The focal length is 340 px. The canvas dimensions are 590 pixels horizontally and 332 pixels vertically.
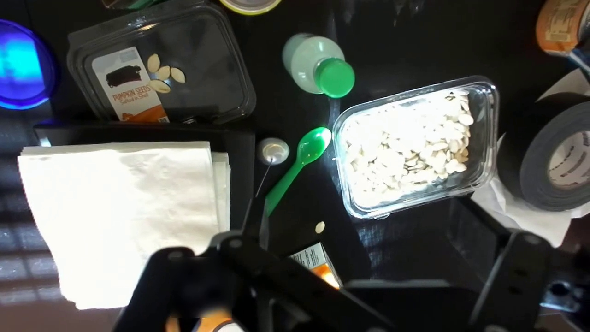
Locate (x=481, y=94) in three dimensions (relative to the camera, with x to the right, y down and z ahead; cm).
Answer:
(20.0, -8.0, 36.8)

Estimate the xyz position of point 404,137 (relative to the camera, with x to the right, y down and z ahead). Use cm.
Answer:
(12.5, -3.6, 39.6)

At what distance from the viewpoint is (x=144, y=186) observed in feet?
1.094

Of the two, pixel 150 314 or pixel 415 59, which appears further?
pixel 415 59

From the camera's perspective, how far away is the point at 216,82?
0.379 meters

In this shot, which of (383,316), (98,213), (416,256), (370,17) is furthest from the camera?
(416,256)

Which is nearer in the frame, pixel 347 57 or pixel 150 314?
pixel 150 314

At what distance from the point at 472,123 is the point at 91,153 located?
15.71 inches

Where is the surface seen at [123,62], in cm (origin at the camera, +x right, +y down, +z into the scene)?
(-18.3, -11.1, 35.6)

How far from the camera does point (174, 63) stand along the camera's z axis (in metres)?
0.364

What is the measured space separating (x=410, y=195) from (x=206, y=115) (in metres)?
0.263

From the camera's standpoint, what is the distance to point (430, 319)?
84mm

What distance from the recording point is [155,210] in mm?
346

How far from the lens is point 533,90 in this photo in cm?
43.8

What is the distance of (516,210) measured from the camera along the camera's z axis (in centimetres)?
48.2

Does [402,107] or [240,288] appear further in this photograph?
[402,107]

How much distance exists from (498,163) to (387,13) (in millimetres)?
257

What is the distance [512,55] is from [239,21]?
13.07 inches

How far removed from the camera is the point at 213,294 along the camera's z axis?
0.113 m

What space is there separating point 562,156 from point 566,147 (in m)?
0.013

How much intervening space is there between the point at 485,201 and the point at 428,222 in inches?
3.25

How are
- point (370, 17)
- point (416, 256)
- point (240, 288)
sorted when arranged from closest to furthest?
point (240, 288) < point (370, 17) < point (416, 256)

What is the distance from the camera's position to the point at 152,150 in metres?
0.320
